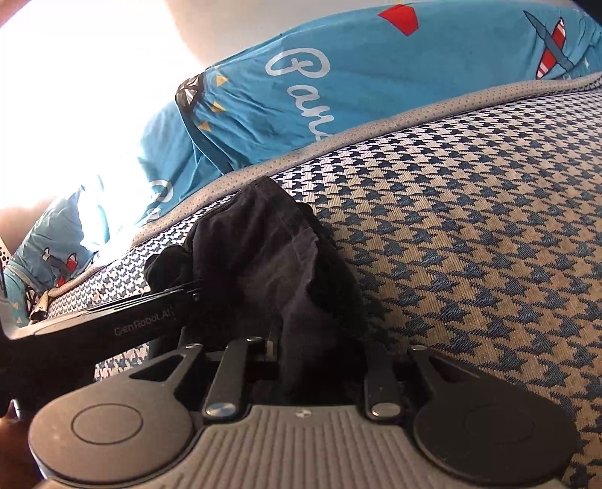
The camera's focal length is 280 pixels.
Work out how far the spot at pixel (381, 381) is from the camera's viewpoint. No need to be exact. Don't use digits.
Seven centimetres
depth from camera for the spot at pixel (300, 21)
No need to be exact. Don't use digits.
Thirty-two centimetres
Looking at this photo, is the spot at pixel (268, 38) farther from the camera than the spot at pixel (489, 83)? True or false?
True
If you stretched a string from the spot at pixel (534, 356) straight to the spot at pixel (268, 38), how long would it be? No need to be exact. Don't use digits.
Fifty-one centimetres
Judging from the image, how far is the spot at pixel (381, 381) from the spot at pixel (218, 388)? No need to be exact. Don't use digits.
Four centimetres
